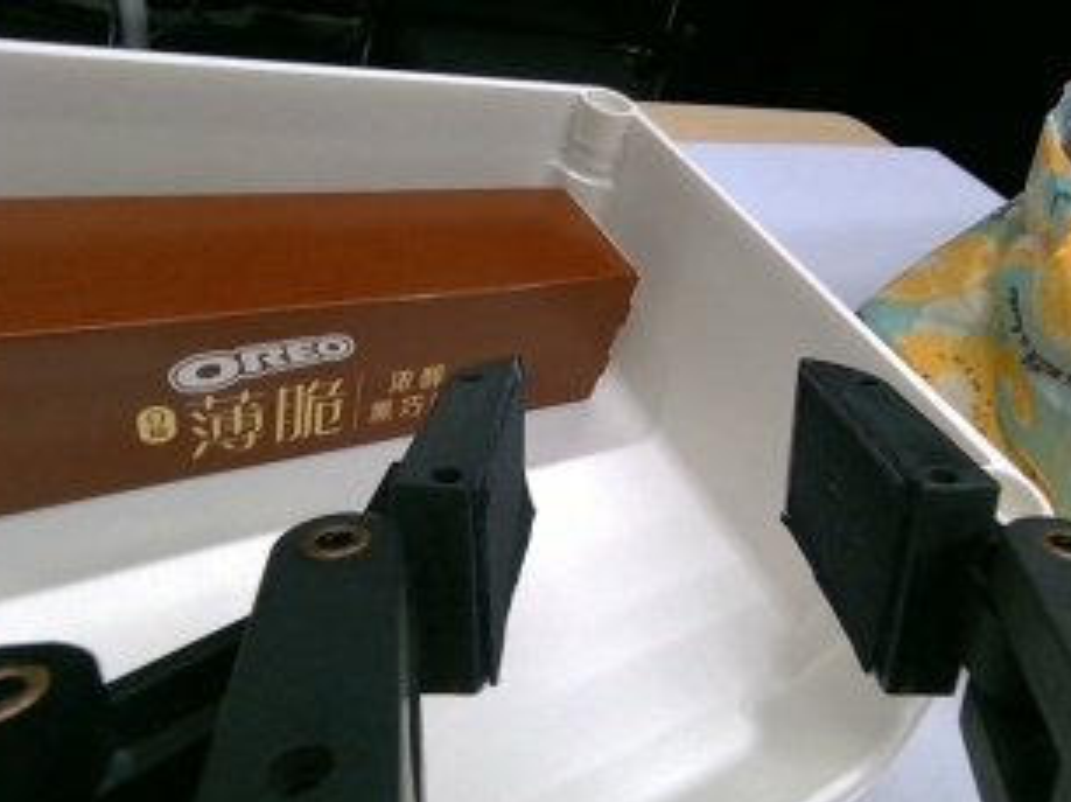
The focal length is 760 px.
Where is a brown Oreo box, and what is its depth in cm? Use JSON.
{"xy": [127, 341], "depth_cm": 15.8}
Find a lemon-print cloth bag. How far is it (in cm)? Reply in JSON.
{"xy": [1002, 316], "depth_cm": 21.8}
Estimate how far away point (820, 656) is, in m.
0.193
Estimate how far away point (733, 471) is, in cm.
23.3
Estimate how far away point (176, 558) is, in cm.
18.1
